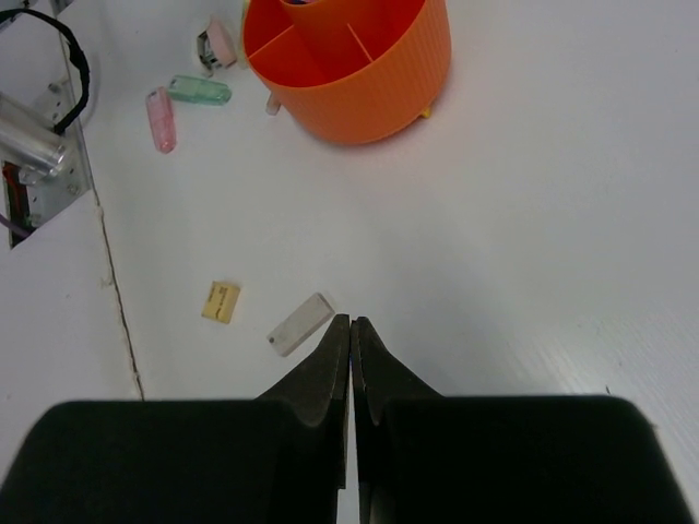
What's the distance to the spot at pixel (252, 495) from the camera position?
I'd say 3.0 centimetres.
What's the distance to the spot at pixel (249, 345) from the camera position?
I'd say 35.3 centimetres.
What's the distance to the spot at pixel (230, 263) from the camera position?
I'd say 38.4 centimetres.
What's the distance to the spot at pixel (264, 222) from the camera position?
I'd say 38.3 centimetres.
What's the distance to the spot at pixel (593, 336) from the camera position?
I'd say 26.7 centimetres.
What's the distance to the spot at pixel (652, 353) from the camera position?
I'd say 25.3 centimetres.
